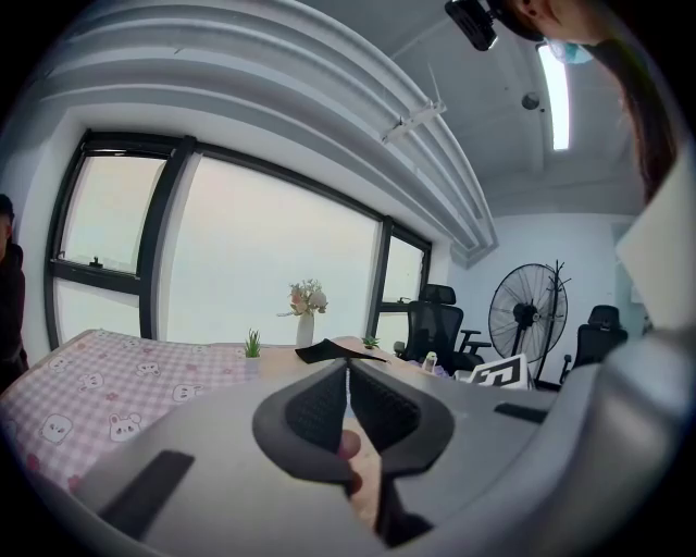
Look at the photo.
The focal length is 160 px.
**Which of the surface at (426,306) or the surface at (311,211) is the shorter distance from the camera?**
the surface at (311,211)

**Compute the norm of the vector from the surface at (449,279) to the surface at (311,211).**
about 1.82 meters

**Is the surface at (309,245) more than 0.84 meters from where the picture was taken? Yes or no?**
yes

